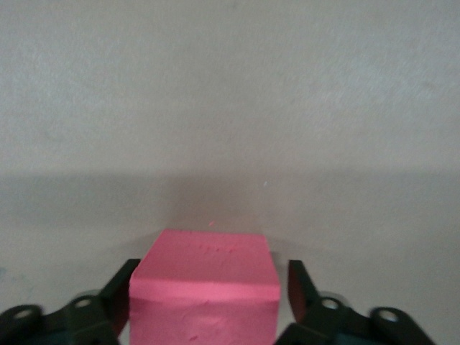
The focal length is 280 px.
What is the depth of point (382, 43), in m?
0.153
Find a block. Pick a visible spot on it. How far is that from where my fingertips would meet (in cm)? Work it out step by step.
Where the fingertips would meet: at (214, 280), depth ~ 16.4 cm
Block: at (205, 287), depth ~ 11.0 cm
Forward = object depth - fingertip depth = 11.0 - 16.4 = -5.4 cm
Right of the fingertips ~ 0.0 cm
Down from the fingertips ~ -1.8 cm
Total distance = sqrt(forward**2 + right**2 + down**2) = sqrt((-5.4)**2 + 0.0**2 + (-1.8)**2) = 5.7 cm
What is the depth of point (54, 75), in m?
0.155
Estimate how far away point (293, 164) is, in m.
0.161
